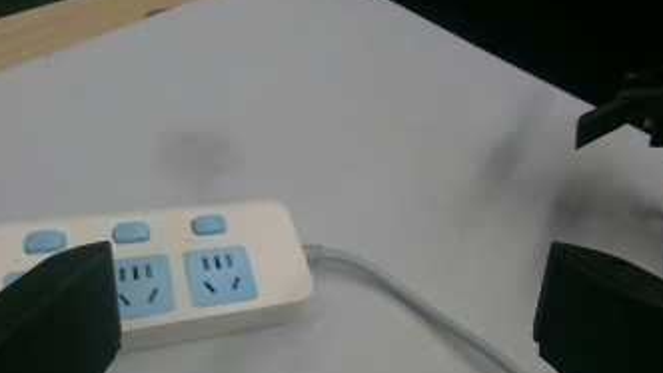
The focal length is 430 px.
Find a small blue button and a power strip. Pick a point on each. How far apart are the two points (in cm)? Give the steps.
Small blue button: at (130, 232), depth ≈ 23.0 cm
Power strip: at (212, 278), depth ≈ 22.6 cm
Gap across the image ≈ 5.0 cm
Depth gap = 23.0 − 22.6 = 0.4 cm
Straight-line distance = √(gap across the image² + depth gap²) = √(5.0² + 0.4²) = 5.0 cm
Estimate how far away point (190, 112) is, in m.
0.343
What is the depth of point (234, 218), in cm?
25.3
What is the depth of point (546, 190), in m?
0.378
